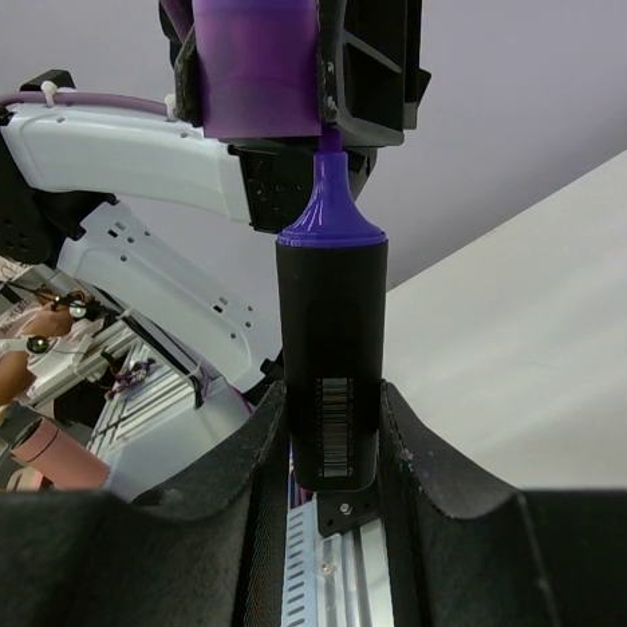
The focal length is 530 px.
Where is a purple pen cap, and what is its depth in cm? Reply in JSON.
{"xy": [255, 43], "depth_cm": 10.6}
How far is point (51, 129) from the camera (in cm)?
33.8
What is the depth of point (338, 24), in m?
0.115
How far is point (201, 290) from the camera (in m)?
0.454
